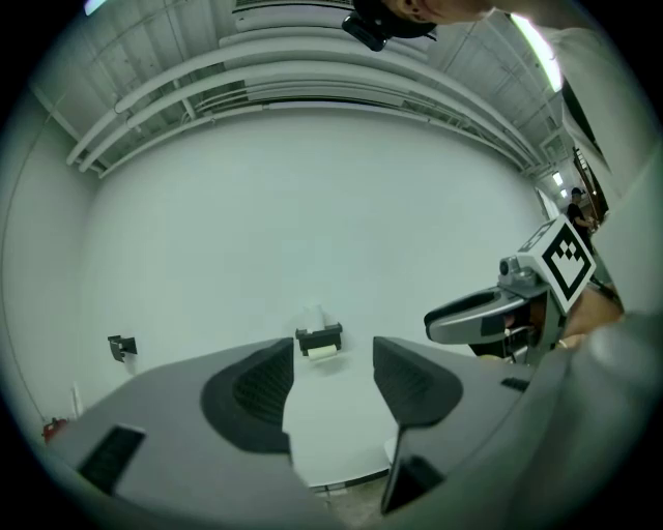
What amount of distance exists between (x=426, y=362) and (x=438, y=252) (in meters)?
0.876

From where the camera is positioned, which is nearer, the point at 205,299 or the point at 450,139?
the point at 205,299

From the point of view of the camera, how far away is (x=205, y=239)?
594 mm

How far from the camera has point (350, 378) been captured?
1.867 ft

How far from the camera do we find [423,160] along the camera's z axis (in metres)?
0.898

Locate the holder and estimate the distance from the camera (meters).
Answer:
[318, 339], 0.530 meters

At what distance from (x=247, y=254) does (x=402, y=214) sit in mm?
775

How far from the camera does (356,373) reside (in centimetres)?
57.7

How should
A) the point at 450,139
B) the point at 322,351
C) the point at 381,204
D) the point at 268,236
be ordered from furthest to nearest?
the point at 450,139 > the point at 381,204 > the point at 268,236 > the point at 322,351

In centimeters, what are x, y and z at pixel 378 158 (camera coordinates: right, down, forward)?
(28.1, -64.1, 82.8)

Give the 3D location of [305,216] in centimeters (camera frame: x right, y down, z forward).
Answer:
(-12.3, -21.2, 68.0)

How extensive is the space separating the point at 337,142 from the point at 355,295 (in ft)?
2.933

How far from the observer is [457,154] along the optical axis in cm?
102.1

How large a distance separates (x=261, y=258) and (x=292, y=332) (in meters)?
0.329

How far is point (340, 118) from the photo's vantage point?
876 mm

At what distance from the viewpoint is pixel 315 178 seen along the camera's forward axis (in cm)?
73.1

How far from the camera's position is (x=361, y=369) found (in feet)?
1.913

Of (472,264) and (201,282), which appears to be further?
(472,264)
